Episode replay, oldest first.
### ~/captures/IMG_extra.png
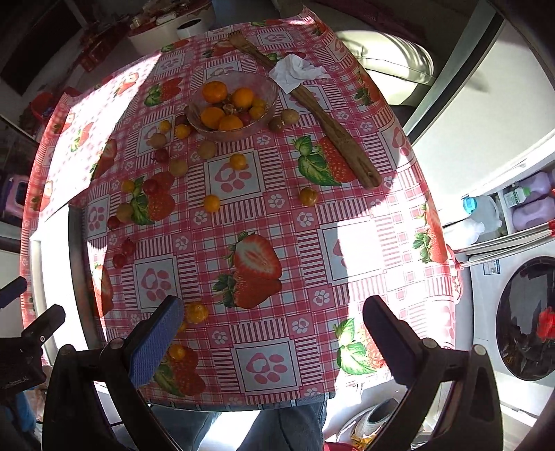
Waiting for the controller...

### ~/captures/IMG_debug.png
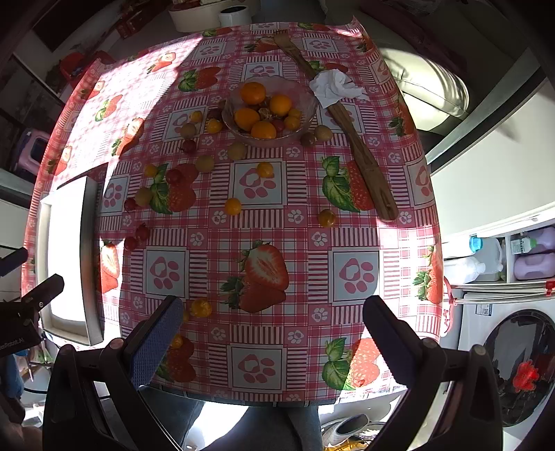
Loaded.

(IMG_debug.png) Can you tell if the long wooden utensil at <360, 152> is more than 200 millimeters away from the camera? yes
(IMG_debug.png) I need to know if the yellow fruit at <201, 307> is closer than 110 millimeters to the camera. no
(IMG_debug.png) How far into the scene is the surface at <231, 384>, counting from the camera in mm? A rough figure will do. 231
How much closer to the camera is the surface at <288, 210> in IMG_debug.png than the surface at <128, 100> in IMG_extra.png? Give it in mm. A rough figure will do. 54
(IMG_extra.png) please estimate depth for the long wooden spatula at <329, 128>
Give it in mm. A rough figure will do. 264
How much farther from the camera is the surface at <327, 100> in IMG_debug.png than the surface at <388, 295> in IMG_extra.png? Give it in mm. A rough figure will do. 53
